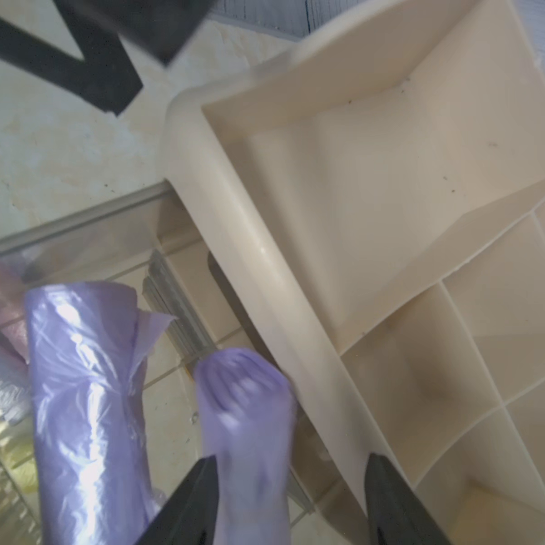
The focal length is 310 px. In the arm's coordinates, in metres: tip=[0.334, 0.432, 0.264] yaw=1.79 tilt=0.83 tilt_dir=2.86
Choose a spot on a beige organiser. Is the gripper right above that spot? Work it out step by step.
Beige organiser: pixel (383, 189)
Where the gripper would land: (181, 396)
Gap right in the picture ~ 0.049 m
Gap up in the picture ~ 0.106 m
Picture right, in the arm's axes = (cos(yaw), sin(yaw)) = (cos(1.79), sin(1.79)) = (-0.217, 0.976)
Picture up, in the arm's axes = (-sin(yaw), cos(yaw)) = (-0.976, -0.217)
Move = gap right * picture right + gap up * picture up = 0.049 * (-0.217, 0.976) + 0.106 * (-0.976, -0.217) = (-0.114, 0.025) m
Target = tip + move = (0.334, 0.432) + (-0.114, 0.025) = (0.220, 0.457) m
Distance to move = sqrt((-0.114)**2 + 0.025**2) = 0.117 m
Lined up (within 0.02 m)? 0.117 >= 0.02, so no
